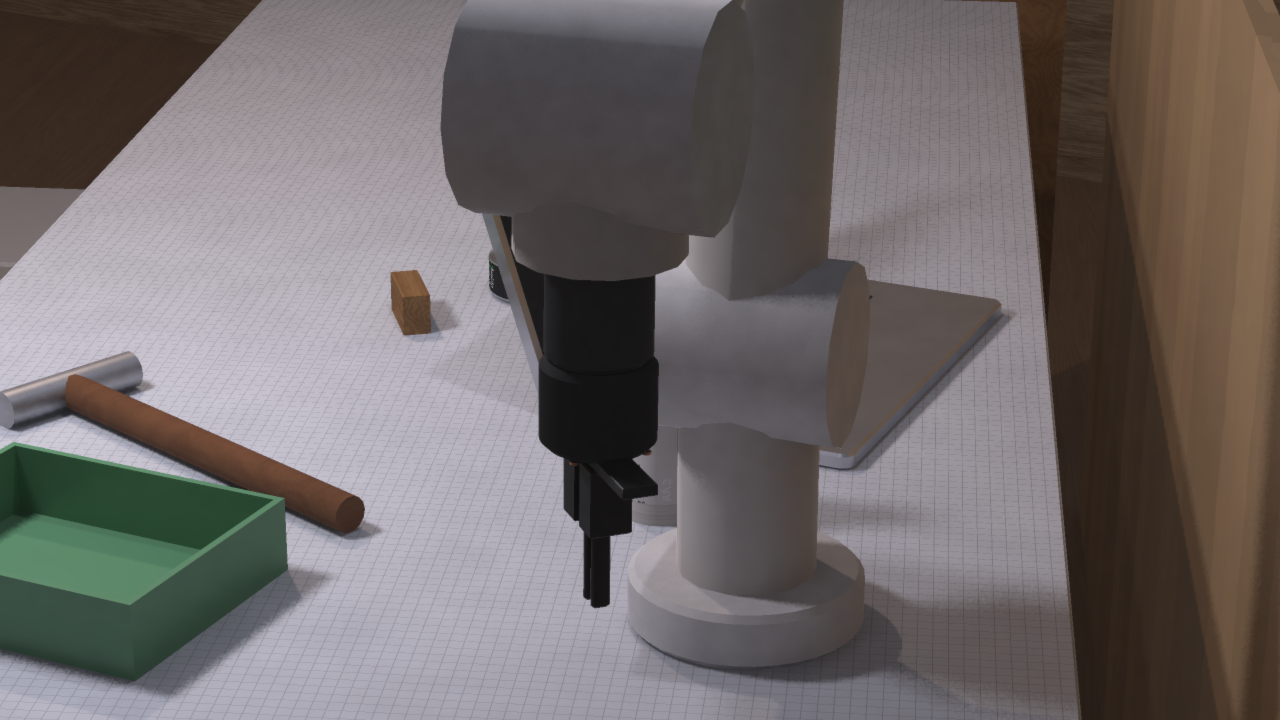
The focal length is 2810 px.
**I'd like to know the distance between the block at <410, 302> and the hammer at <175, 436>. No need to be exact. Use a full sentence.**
Measured point to point, the block at <410, 302> and the hammer at <175, 436> are 0.3 m apart.

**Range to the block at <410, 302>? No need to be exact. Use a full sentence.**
From the look of it, the block at <410, 302> is 2.1 m from the camera.

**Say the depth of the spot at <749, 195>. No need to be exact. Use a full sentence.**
From where the picture was taken, the spot at <749, 195> is about 1.6 m away.

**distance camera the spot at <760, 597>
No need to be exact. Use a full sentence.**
In this image, the depth of the spot at <760, 597> is roughly 1.6 m.

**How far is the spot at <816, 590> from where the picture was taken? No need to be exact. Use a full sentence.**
The picture puts the spot at <816, 590> at a depth of 1.6 m.

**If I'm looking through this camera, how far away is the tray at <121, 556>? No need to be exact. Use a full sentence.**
Looking through the camera, the tray at <121, 556> is about 1.8 m away.

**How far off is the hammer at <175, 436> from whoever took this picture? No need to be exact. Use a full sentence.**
The range from the camera to the hammer at <175, 436> is 1.9 m.

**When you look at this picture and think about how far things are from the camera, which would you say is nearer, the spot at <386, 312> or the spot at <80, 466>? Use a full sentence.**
The nearer to the camera, of the spot at <386, 312> and the spot at <80, 466>, is the spot at <80, 466>.

